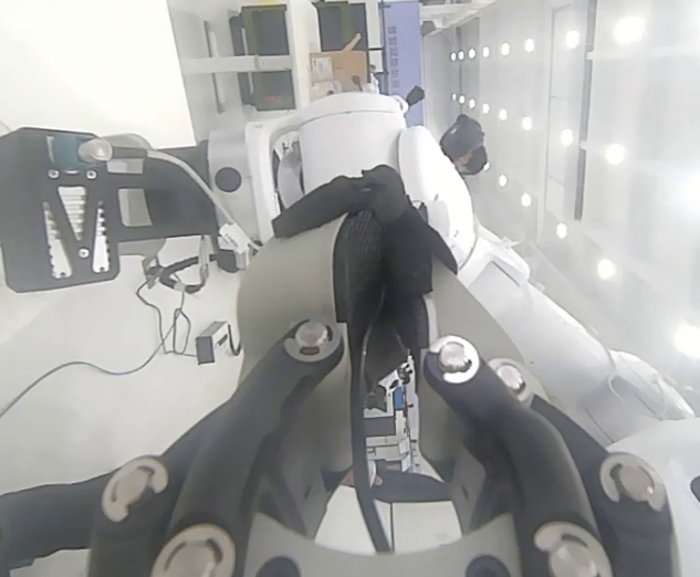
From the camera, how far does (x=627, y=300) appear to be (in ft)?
17.702

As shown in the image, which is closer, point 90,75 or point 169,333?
point 90,75

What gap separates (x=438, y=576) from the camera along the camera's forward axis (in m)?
0.065

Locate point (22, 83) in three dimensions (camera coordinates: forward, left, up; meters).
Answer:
(0.391, 0.249, 0.162)

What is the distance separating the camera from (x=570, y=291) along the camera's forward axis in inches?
246.52

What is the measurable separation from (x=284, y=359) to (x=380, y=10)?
6485mm

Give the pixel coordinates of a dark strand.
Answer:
(356, 413)

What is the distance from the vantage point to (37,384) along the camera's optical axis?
55.02 inches

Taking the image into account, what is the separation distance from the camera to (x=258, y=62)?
7.275 ft

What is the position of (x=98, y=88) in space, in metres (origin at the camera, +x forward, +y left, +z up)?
(0.490, 0.242, 0.200)

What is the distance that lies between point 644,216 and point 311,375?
19.719 feet

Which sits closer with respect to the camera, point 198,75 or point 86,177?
point 86,177

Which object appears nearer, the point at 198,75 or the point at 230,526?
the point at 230,526

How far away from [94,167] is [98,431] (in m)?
1.640

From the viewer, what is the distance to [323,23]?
2826 mm

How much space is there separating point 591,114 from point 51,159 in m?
6.578

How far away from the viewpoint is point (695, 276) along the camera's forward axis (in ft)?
14.957

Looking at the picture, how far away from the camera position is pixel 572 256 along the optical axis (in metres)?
6.191
